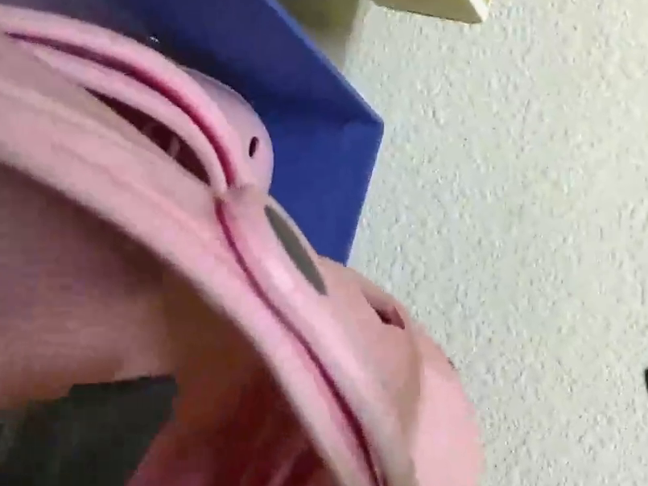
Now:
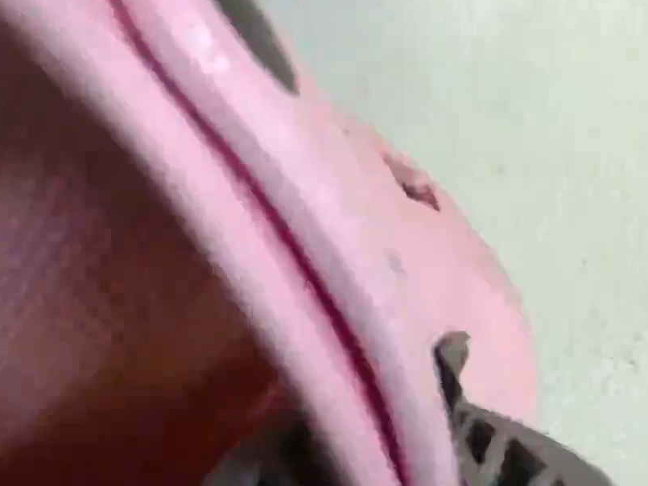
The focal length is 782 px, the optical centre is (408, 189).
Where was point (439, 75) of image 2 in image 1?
[598, 173]
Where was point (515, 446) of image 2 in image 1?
on the gripper
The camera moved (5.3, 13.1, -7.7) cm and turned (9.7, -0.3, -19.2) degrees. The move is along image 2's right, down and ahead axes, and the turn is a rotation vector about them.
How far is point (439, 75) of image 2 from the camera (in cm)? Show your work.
Match in image 1: (598, 173)
Lens distortion: small
Corrected for the turn = (598, 173) rotated by (-9.7, 0.3, 19.2) degrees = (578, 370)
Parallax in y = 370 - 75 = 295 px
Pixels from centre = 370 - 189 = 181 px
Depth = (focal length * move down - pixels from centre * move ahead) / parallax = (782 * 13.1 - 181 * (-7.7)) / 295 = (10244.2 - (-1393.7)) / 295 = 11637.9 / 295 = 39.5 cm
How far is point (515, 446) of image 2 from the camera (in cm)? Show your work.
Match in image 1: it moves with the camera, so can't triangulate
Depth ~ 10.4 cm
